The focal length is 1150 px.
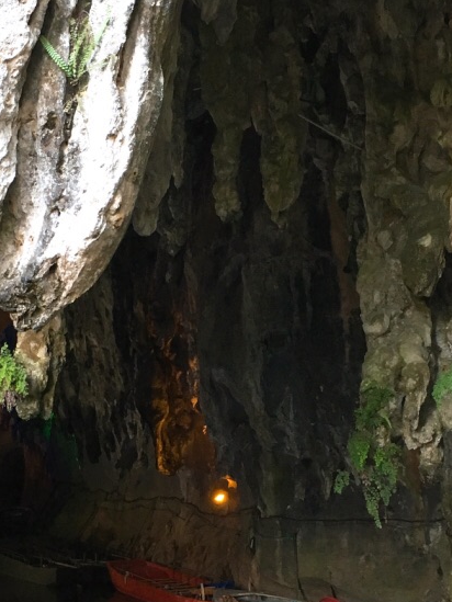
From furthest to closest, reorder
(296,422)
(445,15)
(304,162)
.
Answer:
(296,422) > (304,162) > (445,15)

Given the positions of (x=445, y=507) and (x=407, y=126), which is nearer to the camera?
(x=407, y=126)

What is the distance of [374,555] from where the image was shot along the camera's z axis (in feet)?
65.4

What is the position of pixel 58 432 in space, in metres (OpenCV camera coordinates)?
(-4.37, 3.44, 29.77)

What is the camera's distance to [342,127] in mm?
15419

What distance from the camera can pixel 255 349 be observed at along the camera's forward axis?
766 inches

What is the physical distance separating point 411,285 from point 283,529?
8.67 m

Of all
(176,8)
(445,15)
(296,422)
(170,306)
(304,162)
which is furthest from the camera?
(170,306)

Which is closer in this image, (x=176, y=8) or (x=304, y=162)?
(x=176, y=8)

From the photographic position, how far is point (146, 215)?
9.35m

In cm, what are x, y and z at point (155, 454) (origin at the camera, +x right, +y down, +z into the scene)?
(-160, 346, 2573)

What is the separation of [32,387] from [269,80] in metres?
5.05

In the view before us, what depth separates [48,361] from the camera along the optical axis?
476 inches

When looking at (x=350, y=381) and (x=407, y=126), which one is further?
(x=350, y=381)

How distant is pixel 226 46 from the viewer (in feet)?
44.9

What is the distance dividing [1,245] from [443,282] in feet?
29.3

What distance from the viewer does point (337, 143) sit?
1581 cm

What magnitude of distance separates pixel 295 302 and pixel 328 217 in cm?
167

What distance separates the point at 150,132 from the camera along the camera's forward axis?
6.81 m

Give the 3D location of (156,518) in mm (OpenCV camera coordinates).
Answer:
(-1579, 4912, 25861)

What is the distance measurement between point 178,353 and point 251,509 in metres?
4.06

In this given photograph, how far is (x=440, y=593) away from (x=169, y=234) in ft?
25.1

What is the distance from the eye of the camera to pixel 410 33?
1301 centimetres
